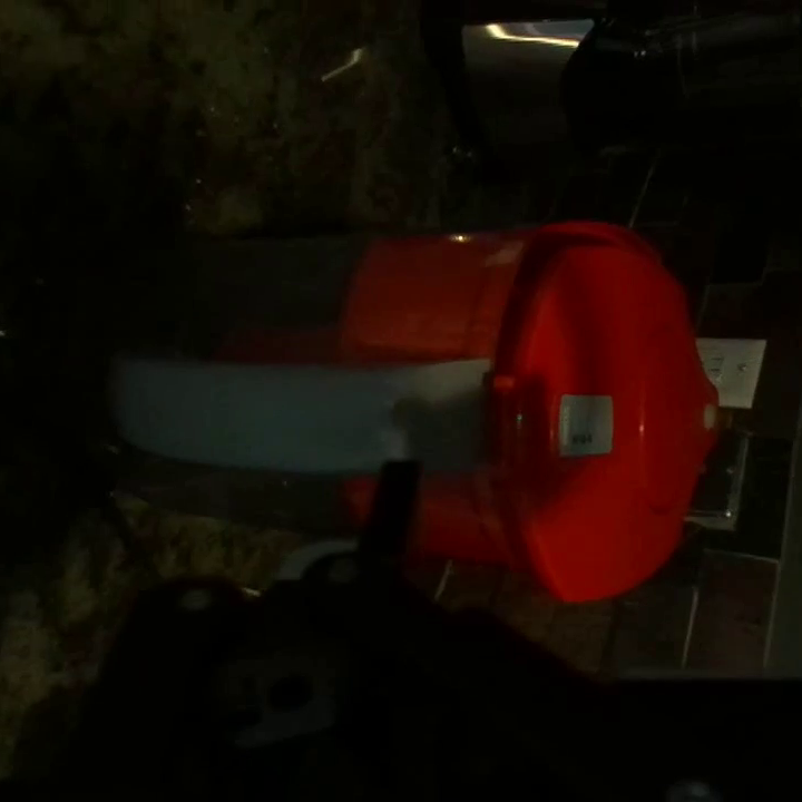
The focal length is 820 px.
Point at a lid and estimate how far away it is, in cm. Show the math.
Pixel: (604, 391)
Edges: (591, 224), (621, 592)
Apparent span = sqrt((621 - 591)^2 + (592 - 224)^2) = 369 px
Real span ≈ 14.3 cm
Distance = focal length * real span / apparent span = 820 * 14.3 / 369 = 31.8 cm
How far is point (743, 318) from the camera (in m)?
0.703
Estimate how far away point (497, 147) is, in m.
0.705
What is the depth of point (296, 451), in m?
0.250
